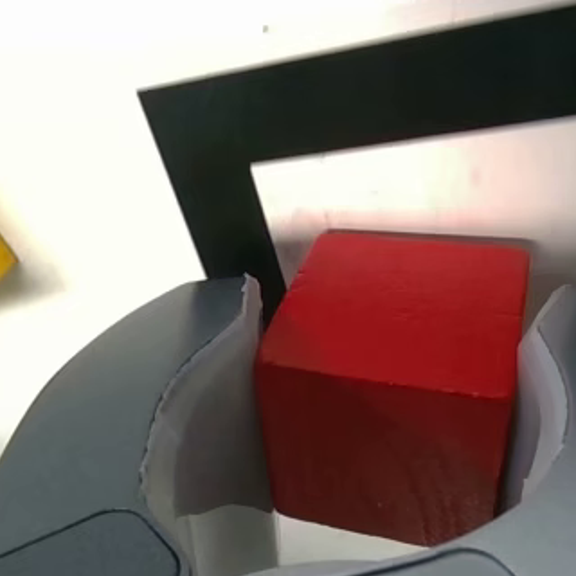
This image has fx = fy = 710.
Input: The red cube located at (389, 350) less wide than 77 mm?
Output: Yes
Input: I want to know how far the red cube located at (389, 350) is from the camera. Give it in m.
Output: 0.107 m
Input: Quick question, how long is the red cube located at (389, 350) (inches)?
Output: 2.2 in
